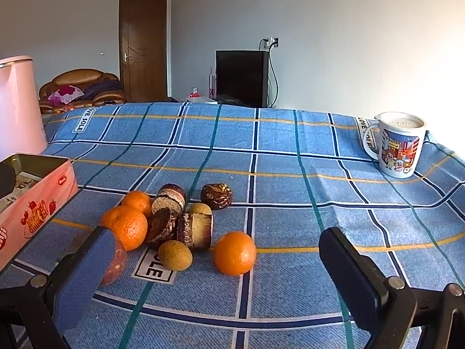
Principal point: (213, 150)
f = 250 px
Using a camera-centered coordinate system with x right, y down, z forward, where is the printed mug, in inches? (11.8, -1.3, 12.4)
